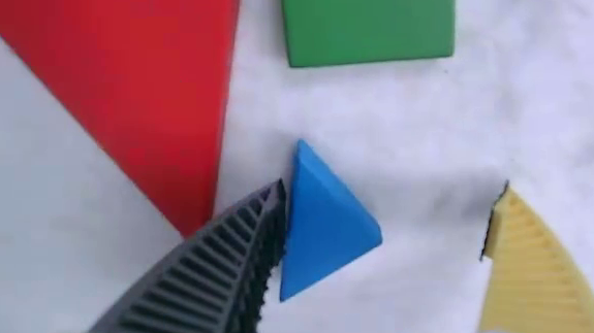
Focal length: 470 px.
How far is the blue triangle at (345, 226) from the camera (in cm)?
11.6
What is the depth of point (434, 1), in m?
0.094
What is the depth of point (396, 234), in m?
0.128
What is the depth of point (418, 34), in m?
0.097
